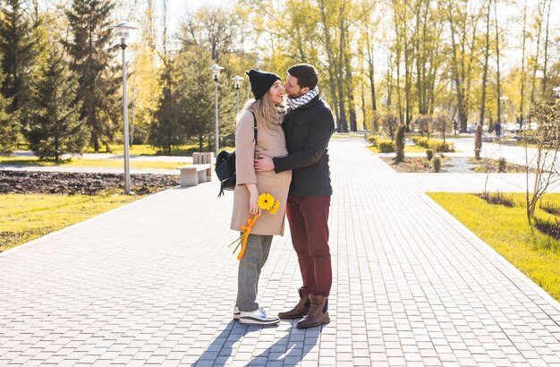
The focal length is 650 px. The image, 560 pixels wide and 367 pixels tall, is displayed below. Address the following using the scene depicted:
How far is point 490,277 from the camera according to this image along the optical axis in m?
6.50

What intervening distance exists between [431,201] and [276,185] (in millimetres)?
8258

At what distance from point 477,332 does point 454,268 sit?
222 cm

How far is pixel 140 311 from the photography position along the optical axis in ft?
17.5

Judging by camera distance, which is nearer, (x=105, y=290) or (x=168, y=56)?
(x=105, y=290)

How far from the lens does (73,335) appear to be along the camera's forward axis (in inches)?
186

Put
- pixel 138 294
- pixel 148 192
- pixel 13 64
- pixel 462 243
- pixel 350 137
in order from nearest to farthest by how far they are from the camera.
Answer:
pixel 138 294
pixel 462 243
pixel 148 192
pixel 13 64
pixel 350 137

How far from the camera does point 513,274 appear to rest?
665cm

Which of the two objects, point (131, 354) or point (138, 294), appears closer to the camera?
point (131, 354)

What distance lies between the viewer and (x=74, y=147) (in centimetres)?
2525

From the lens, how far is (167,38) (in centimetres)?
4553

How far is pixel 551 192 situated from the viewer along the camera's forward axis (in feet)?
48.1

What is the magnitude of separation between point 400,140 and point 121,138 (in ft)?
76.2

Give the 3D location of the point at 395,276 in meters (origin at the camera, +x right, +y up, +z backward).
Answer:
(1.17, -0.93, -6.59)

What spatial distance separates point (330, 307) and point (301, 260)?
20.5 inches

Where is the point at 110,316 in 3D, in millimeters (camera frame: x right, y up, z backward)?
(-1350, -1058, -5199)

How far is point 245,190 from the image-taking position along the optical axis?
489 cm

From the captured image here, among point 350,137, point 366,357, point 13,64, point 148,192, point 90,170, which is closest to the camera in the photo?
point 366,357

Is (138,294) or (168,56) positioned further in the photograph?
(168,56)

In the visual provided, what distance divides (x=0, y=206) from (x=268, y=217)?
29.6 ft

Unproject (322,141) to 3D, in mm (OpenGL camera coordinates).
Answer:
(313, 306, -4809)

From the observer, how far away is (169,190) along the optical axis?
15.2 metres

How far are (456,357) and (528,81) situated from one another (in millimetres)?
56019
